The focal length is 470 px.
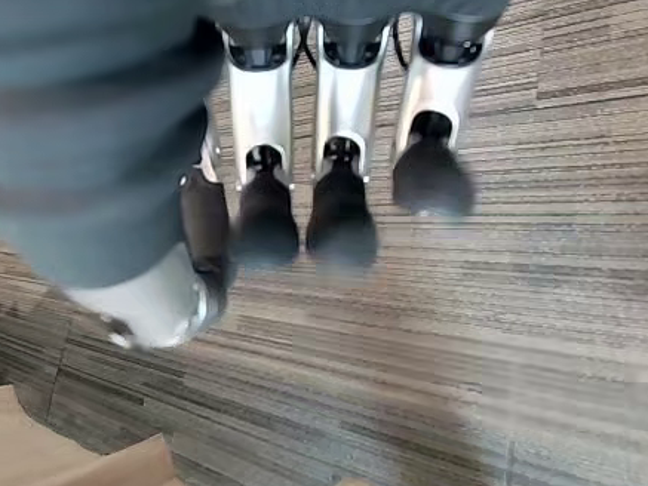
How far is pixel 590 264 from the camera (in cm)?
62.8

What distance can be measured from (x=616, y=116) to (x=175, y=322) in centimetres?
68.4

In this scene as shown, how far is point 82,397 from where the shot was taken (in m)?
1.07

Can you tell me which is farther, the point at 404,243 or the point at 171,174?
the point at 404,243

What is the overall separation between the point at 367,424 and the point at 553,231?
1.240 ft

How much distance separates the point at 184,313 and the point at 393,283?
24.95 inches

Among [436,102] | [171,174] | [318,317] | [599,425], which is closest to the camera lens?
[171,174]

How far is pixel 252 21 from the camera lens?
72mm

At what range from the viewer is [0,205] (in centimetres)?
7.5

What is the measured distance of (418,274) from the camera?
0.73 m

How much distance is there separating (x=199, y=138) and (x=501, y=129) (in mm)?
698

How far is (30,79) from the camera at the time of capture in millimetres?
57

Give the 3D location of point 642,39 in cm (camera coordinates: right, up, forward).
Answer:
(40.2, 26.0, 64.5)

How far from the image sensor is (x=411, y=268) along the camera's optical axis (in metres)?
0.73

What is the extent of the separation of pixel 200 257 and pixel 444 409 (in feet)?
2.03

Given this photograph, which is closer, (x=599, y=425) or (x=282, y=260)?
(x=282, y=260)

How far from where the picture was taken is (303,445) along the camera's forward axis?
766 mm

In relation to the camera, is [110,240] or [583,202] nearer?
[110,240]

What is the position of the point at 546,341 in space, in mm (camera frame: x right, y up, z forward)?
(279, -125, 635)

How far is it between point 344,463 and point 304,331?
21.0 cm

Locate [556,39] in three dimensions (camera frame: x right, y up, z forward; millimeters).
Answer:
(321, 285, 696)

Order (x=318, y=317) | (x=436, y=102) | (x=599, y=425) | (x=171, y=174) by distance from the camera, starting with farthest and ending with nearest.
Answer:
1. (x=318, y=317)
2. (x=599, y=425)
3. (x=436, y=102)
4. (x=171, y=174)

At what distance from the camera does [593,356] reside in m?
0.61
